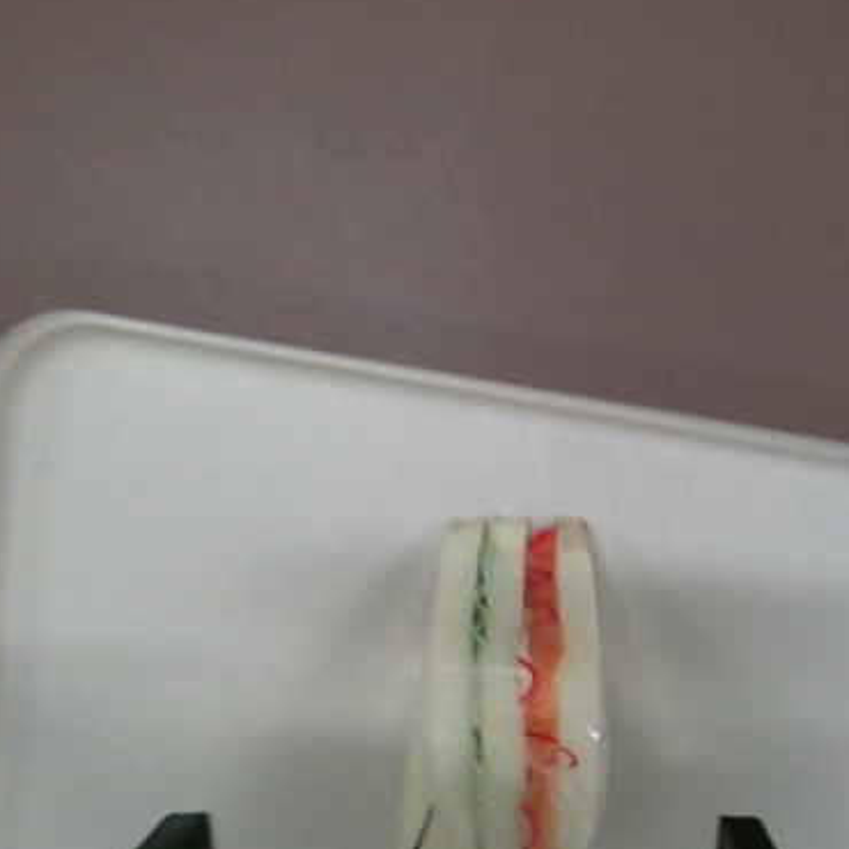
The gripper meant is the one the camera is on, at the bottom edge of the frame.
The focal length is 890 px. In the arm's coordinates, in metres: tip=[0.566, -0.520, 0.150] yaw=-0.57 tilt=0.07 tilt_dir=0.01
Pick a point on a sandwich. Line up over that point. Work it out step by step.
Sandwich: pixel (503, 762)
Spot straight below the gripper: (475, 712)
Error right in the image ≈ 0.007 m
Error up in the image ≈ -0.013 m
Image right, in the arm's axes = (cos(yaw), sin(yaw)) = (cos(-0.57), sin(-0.57)) = (0.842, -0.540)
Image up, in the arm's axes = (-sin(yaw), cos(yaw)) = (0.540, 0.842)
Move = error right × image right + error up × image up = 0.007 × (0.842, -0.540) + (-0.013) × (0.540, 0.842) = (-0.001, -0.015) m
New position = tip + move = (0.566, -0.520) + (-0.001, -0.015) = (0.565, -0.535) m
Length of the move = √((-0.001)² + (-0.015)²) = 0.015 m
Lined up already (within 0.02 m)? 0.015 < 0.02, so yes
